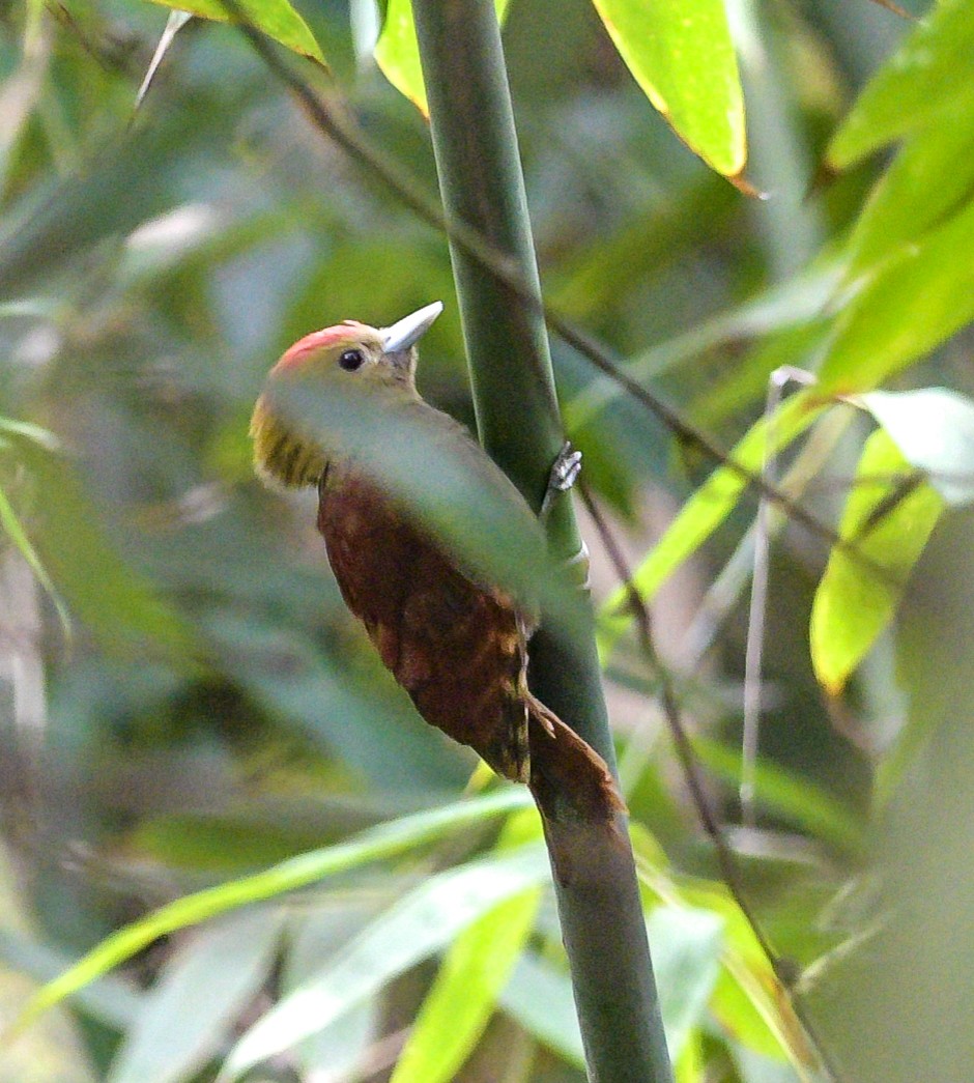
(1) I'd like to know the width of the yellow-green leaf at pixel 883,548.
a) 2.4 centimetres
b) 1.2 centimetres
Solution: a) 2.4 centimetres
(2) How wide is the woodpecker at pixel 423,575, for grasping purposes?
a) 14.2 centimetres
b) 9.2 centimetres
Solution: b) 9.2 centimetres
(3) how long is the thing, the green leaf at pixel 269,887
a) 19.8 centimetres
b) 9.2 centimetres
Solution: a) 19.8 centimetres
